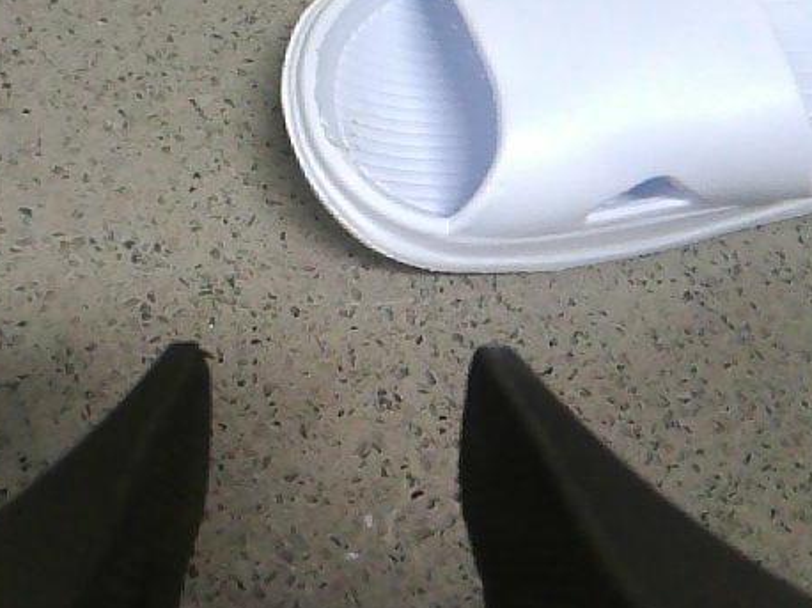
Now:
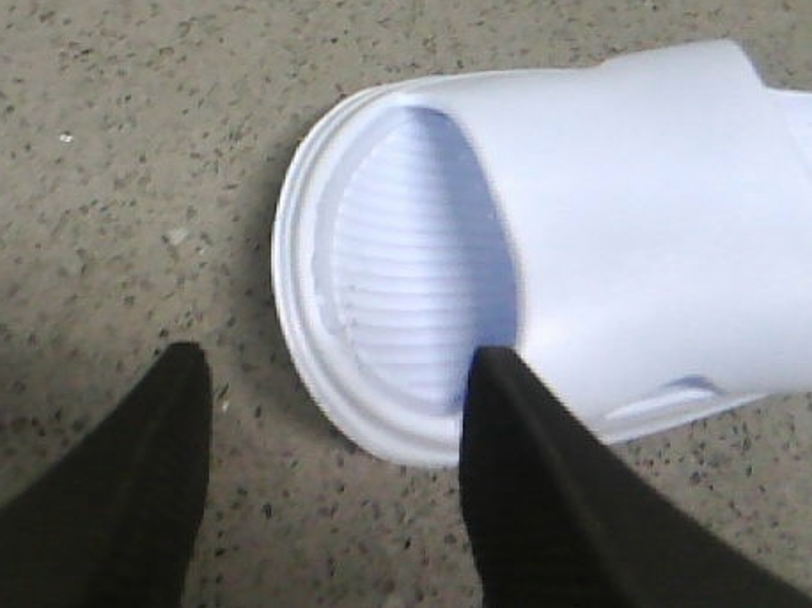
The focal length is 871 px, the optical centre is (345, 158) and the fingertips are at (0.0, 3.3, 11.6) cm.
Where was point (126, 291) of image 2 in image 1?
[162, 142]
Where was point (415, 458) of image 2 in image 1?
[420, 256]
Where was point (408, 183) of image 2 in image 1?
[404, 45]
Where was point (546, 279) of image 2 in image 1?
[521, 98]
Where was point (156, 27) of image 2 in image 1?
out of view
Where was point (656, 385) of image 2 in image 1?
[628, 185]
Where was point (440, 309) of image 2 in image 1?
[436, 144]
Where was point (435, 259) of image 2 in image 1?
[429, 109]
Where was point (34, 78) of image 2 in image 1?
out of view
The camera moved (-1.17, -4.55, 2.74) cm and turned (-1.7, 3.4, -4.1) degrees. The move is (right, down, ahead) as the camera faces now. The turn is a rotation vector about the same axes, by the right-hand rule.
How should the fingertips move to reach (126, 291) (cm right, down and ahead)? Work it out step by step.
Match in image 1: (162, 142)
Lens distortion: small
Without the rotation = (162, 142) rotated by (1.7, -3.4, 4.1) degrees = (110, 101)
Disparity in y = 101 - 291 = -190 px
Pixels from centre = 101 - 158 = -57 px
Depth = (focal length × move down - pixels from centre × move ahead) / disparity = (871 × (-4.55) - (-57) × 2.74) / (-190) = (-3963.05 - (-156.18)) / (-190) = -3806.87 / (-190) = 20.0 cm
Right of the camera = (x - centre x) × depth / focal length = (126 - 345) × 20.0 / 871 = -5.0 cm
Down from the camera = (y - centre y) × depth / focal length = (291 - 158) × 20.0 / 871 = 3.1 cm
Offset = (right, down, depth) - fingertips = (-5.0, 3.1, 20.0) - (0.0, 3.3, 11.6) = (-5.0, -0.2, 8.4) cm
Between the fingers? no
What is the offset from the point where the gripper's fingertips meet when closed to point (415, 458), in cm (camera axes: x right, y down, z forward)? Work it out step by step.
Match in image 1: (420, 256)
Lens distortion: small
Without the rotation = (420, 256) rotated by (1.7, -3.4, 4.1) degrees = (362, 233)
Disparity in y = 233 - 458 = -225 px
Pixels from centre = 233 - 158 = 75 px
Depth = (focal length × move down - pixels from centre × move ahead) / disparity = (871 × (-4.55) - 75 × 2.74) / (-225) = (-3963.05 - 205.5) / (-225) = -4168.55 / (-225) = 18.5 cm
Right of the camera = (x - centre x) × depth / focal length = (415 - 345) × 18.5 / 871 = 1.5 cm
Down from the camera = (y - centre y) × depth / focal length = (458 - 158) × 18.5 / 871 = 6.4 cm
Offset = (right, down, depth) - fingertips = (1.5, 6.4, 18.5) - (0.0, 3.3, 11.6) = (1.5, 3.1, 6.9) cm
Between the fingers? no
